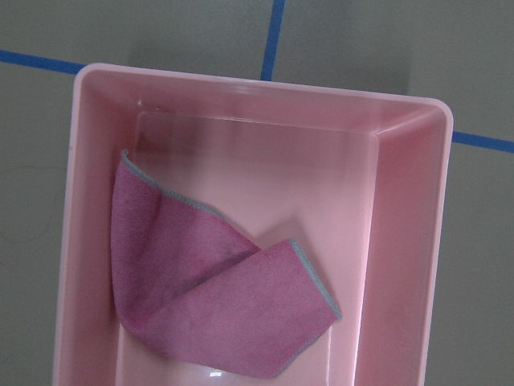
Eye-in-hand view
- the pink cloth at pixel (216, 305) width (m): 0.12
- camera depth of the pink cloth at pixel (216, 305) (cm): 31
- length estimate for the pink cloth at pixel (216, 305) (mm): 199
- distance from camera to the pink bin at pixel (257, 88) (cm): 24
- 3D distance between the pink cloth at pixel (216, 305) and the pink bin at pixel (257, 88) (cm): 18
